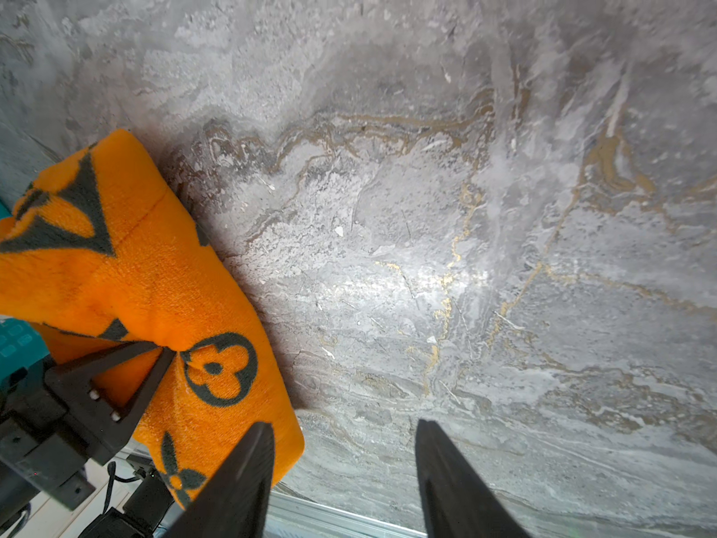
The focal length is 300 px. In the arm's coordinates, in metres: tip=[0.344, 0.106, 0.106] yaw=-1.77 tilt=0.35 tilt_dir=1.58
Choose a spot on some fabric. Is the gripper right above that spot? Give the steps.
Fabric: pixel (100, 264)
Spot straight below the gripper: (410, 276)
Offset right in the image ≈ -0.160 m
Offset up in the image ≈ 0.009 m
Image right, in the arm's axes = (cos(yaw), sin(yaw)) = (cos(-1.77), sin(-1.77)) = (-0.198, -0.980)
Image up, in the arm's axes = (-sin(yaw), cos(yaw)) = (0.980, -0.198)
Move = offset right * image right + offset up * image up = -0.160 * (-0.198, -0.980) + 0.009 * (0.980, -0.198) = (0.041, 0.155) m
Goal = tip + move = (0.344, 0.106) + (0.041, 0.155) = (0.385, 0.261) m
Distance to move = sqrt(0.041^2 + 0.155^2) = 0.160 m
Lined up (within 0.02 m)? 0.160 >= 0.02, so no
